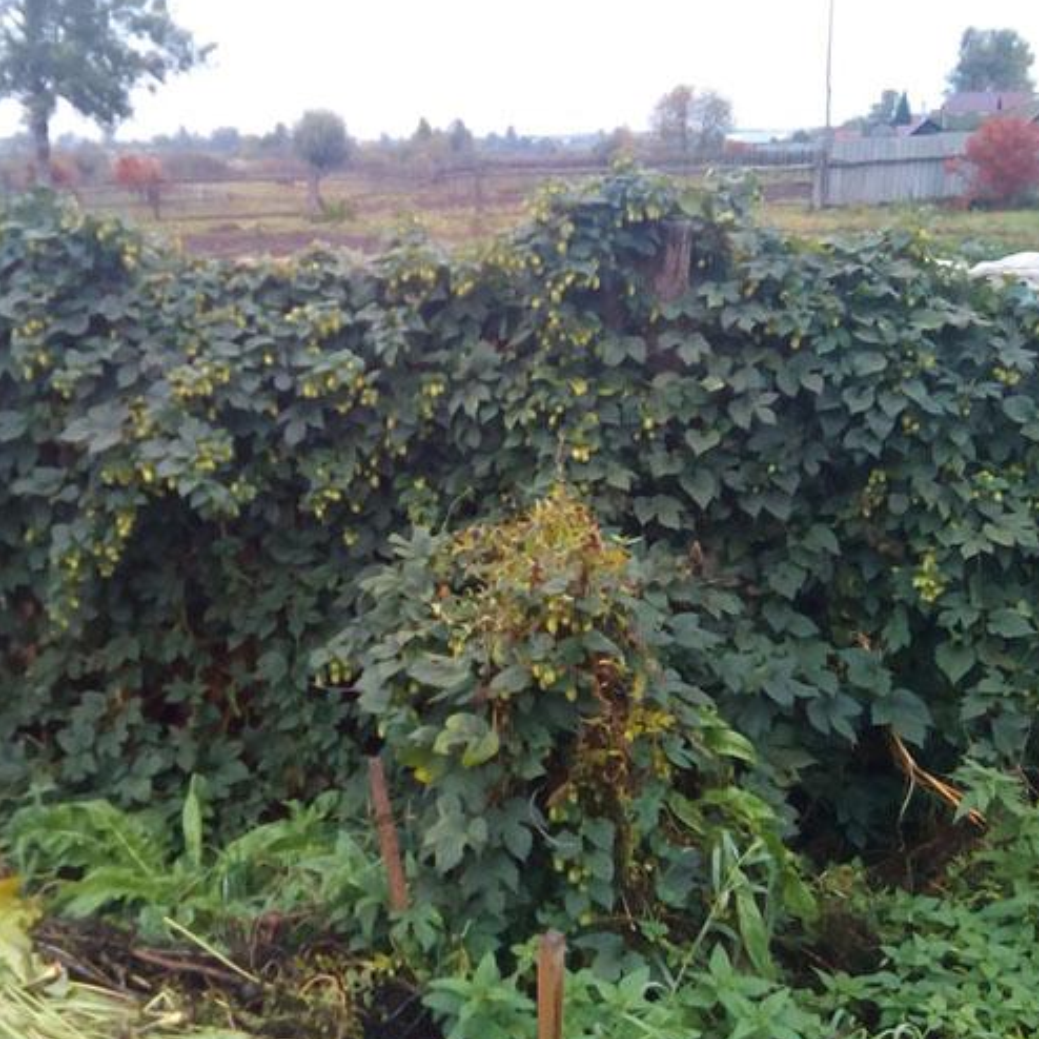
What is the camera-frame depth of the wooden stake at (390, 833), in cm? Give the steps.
Opposite edges: (371, 755), (402, 910)
Real span across the line of sight ≈ 36.3 cm
Span in the image = √((402 − 371)² + (910 − 755)²) = 158 px
Focal length ≈ 1350 px
Depth = focal length × real span ÷ span in the image = 1350 × 36.3 ÷ 158 = 310.2 cm
